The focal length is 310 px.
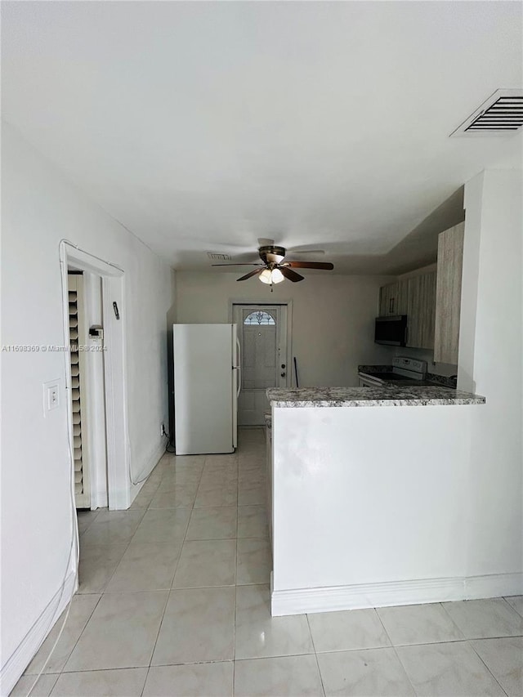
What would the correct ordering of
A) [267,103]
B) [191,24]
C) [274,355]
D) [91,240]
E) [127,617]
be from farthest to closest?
[274,355]
[91,240]
[127,617]
[267,103]
[191,24]

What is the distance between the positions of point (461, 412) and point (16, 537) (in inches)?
87.2

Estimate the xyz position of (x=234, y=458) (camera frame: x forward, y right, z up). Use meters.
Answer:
(3.65, -0.31, -1.31)

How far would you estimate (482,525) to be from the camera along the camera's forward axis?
69.4 inches

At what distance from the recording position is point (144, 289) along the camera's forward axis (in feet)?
10.0

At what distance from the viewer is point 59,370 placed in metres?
1.63

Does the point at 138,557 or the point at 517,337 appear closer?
the point at 517,337

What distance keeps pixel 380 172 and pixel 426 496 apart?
1.78m

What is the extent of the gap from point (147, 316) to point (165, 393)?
3.93 feet

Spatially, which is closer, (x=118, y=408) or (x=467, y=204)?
(x=467, y=204)

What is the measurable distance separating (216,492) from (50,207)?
8.30ft

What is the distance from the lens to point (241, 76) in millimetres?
999

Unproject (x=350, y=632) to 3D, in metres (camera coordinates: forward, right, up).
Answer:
(1.54, 0.45, -1.42)

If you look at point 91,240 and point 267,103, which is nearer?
point 267,103

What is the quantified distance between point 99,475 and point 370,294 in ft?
13.6

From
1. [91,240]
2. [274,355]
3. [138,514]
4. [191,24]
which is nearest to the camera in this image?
[191,24]

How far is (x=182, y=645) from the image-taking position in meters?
1.46

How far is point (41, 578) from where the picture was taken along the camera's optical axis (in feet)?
4.81

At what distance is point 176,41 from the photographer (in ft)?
2.88

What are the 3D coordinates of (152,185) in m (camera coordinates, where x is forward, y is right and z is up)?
(1.78, -0.63, 0.94)

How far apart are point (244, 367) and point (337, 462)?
10.4ft

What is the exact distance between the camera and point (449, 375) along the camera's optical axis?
11.3 ft

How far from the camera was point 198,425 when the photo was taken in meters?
3.73
